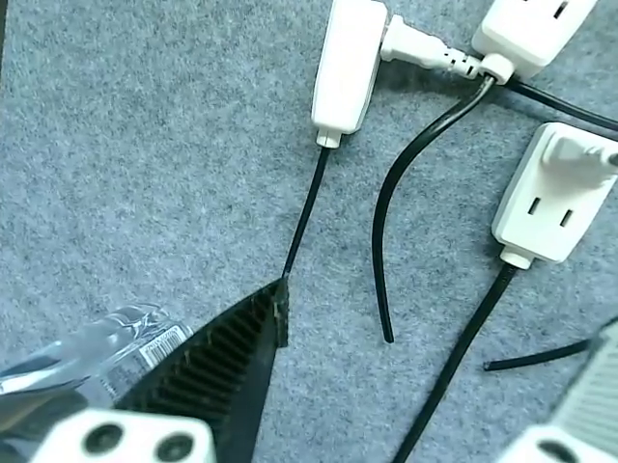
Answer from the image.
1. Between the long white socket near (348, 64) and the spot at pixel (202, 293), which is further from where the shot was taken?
The spot at pixel (202, 293).
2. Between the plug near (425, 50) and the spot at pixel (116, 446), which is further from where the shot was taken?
The plug near (425, 50).
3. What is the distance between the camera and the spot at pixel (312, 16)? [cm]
18.7 centimetres.
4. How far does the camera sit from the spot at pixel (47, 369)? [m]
0.172 metres.
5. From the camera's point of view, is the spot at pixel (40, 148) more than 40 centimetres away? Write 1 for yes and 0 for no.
0
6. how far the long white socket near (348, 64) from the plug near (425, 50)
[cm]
2.9 centimetres.
